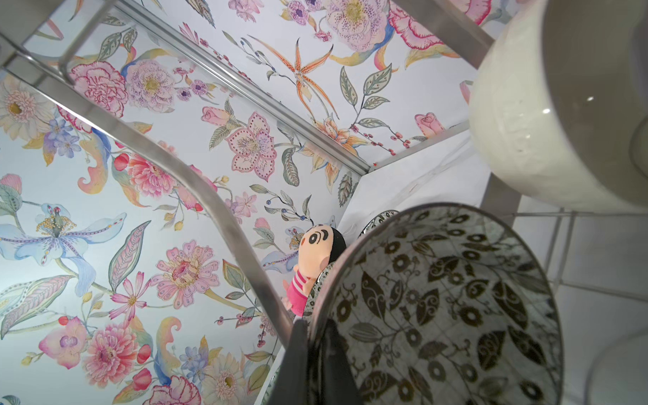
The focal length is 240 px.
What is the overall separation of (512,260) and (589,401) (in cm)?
9.7

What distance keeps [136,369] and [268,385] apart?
0.305 metres

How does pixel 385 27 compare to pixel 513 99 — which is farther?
pixel 385 27

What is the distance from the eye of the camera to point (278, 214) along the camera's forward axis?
2.168 feet

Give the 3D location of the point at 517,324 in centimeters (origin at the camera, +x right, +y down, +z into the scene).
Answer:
(9.4, 5.5, 12.2)

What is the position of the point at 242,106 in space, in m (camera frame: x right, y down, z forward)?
(-0.230, -0.253, 0.648)

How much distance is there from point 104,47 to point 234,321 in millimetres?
723

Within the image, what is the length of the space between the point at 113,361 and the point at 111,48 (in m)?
0.703

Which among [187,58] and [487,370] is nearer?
[487,370]

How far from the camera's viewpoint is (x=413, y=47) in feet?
1.148

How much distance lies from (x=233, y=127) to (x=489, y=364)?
2.187ft

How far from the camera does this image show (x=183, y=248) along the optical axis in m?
0.583

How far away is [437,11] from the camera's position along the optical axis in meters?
0.184

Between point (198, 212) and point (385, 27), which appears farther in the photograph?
point (198, 212)

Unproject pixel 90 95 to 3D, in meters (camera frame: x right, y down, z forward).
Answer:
(-0.566, -0.242, 0.540)

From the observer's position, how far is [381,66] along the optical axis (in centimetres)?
40.5

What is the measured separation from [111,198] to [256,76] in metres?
0.450

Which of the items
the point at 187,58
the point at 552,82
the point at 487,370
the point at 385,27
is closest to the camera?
the point at 552,82

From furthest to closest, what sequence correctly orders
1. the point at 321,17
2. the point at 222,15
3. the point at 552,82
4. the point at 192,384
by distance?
the point at 192,384 → the point at 222,15 → the point at 321,17 → the point at 552,82

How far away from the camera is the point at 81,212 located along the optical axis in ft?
1.710

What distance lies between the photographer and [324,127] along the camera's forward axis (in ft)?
2.150

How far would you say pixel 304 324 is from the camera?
91 millimetres

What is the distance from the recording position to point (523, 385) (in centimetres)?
11.7
